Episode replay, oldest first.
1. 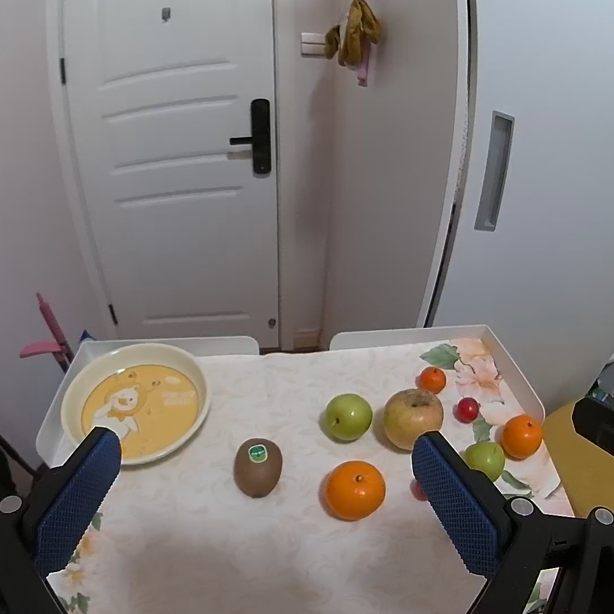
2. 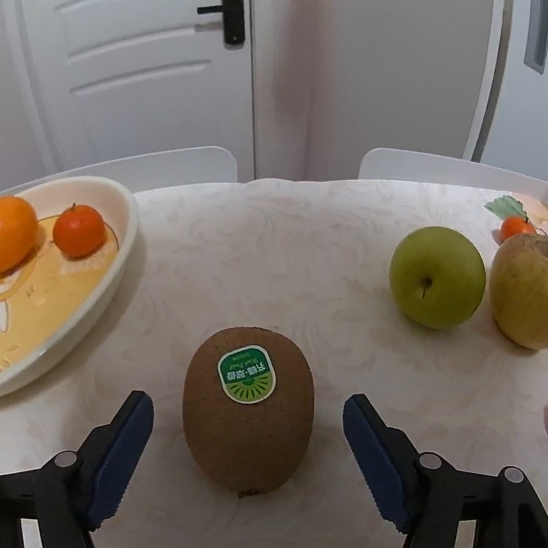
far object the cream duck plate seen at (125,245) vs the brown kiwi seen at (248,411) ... The cream duck plate.
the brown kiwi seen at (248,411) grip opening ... 4.5 cm.
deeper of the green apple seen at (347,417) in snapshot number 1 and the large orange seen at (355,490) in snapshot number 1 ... The green apple.
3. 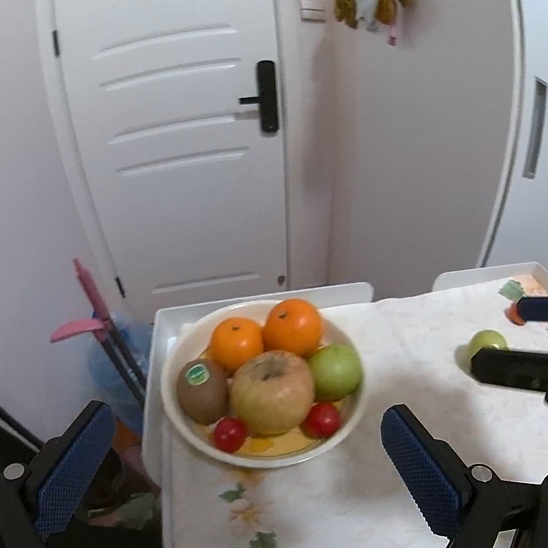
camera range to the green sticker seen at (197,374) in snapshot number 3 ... 28.2 cm.
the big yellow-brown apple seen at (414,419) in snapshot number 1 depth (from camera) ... 33.4 cm.
